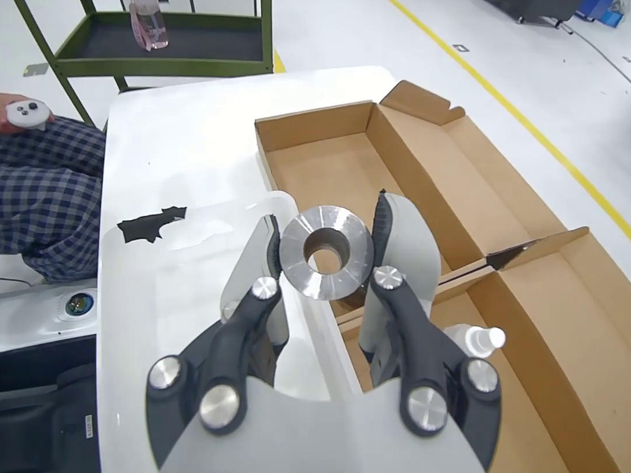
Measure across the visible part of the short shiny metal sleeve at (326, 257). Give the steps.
True span ≈ 4.0 cm
Endpoints: (326, 205), (326, 299)
Span in the image = 299 − 205 = 94 px
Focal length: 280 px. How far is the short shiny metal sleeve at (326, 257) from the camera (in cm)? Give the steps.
Distance from the camera = focal length × true span / span in the image = 280 × 4.0 / 94 = 11.9 cm
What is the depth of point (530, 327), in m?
0.299
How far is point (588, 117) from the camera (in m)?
1.914
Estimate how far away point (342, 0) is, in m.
2.397
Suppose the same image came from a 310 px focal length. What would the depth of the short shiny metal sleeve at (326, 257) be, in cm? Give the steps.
Distance from the camera = focal length × true span / span in the image = 310 × 4.0 / 94 = 13.2 cm
